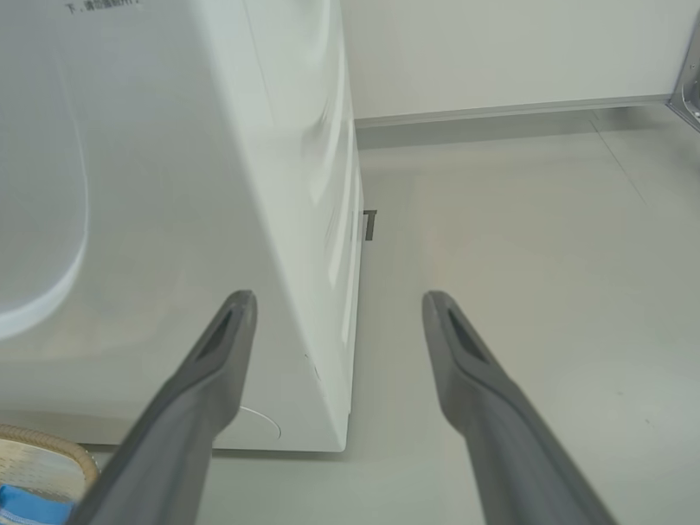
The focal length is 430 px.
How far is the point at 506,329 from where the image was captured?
567 millimetres

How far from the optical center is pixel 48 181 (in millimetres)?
240

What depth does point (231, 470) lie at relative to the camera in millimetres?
453

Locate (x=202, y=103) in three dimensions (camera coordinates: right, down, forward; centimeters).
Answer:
(-6.6, -7.2, 19.1)

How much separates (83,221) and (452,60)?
735mm

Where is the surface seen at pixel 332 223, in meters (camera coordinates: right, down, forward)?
(-0.019, -0.040, 0.434)

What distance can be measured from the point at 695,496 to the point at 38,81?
1.987 feet

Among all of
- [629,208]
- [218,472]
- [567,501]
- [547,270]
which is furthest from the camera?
[629,208]

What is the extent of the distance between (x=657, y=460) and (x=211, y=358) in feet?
1.677

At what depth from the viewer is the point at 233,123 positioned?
19.8cm

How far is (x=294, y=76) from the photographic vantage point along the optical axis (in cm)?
30.5

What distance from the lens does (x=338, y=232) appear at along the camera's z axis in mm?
479

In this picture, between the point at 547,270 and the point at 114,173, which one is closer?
the point at 114,173

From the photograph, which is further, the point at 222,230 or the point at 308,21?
the point at 308,21

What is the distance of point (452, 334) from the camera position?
0.103 m

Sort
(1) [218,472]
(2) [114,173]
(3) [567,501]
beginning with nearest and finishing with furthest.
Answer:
(3) [567,501] → (2) [114,173] → (1) [218,472]

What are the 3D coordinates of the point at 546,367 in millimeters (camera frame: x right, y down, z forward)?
(237, 126, 518)

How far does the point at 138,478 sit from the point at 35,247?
0.284m

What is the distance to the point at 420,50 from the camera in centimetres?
79.8

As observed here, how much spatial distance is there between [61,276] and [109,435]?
0.768 ft

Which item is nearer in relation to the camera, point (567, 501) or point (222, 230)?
point (567, 501)

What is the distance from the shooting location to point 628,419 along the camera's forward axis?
0.458 m

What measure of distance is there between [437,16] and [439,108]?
160mm
